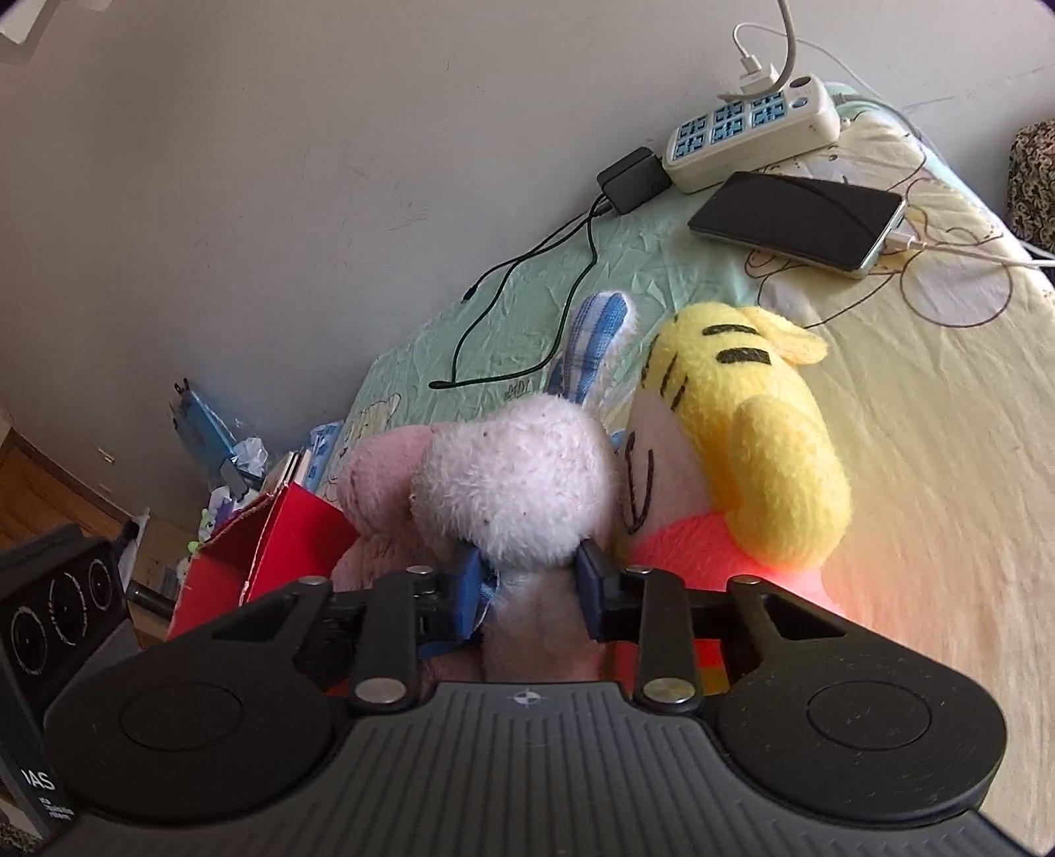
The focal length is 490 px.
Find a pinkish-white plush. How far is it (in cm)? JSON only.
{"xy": [521, 483], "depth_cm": 12.5}
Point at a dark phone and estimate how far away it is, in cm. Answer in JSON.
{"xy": [829, 224], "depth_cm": 24.2}
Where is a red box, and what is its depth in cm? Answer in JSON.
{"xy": [291, 534], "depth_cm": 26.8}
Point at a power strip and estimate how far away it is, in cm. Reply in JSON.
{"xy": [745, 135], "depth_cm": 31.9}
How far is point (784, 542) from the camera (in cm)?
10.9
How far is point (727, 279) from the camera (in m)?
0.30
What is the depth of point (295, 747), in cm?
4.2
